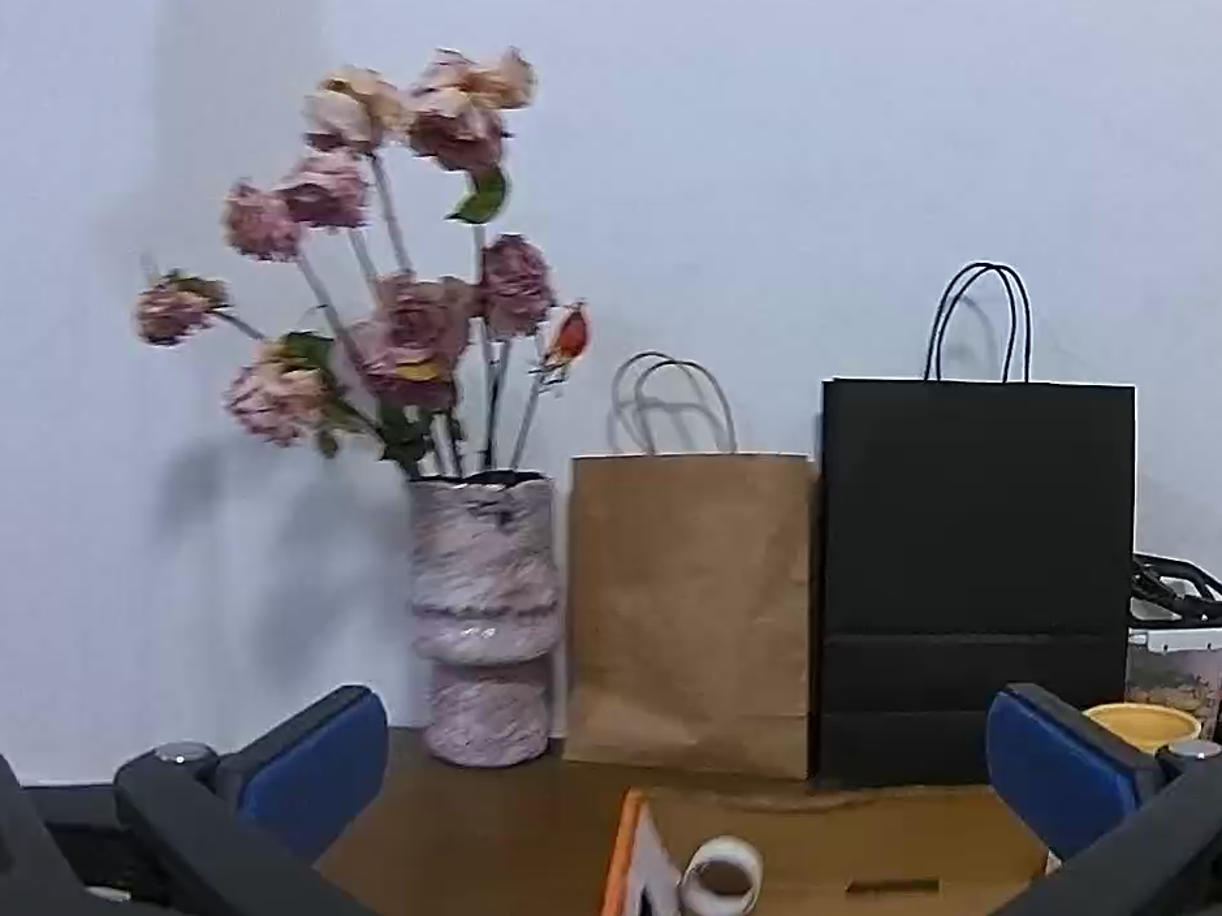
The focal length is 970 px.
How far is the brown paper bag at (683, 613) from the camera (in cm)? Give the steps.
Real size ≈ 20.9 cm
Opposite edges: (567, 611), (808, 616)
Size in pixels = √((808 - 567)² + (616 - 611)²) = 241 px
Distance = focal length · real size / size in pixels = 970 · 20.9 / 241 = 84.1 cm
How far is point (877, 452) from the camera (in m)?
0.749
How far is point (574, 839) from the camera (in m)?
0.648
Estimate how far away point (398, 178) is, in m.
0.872
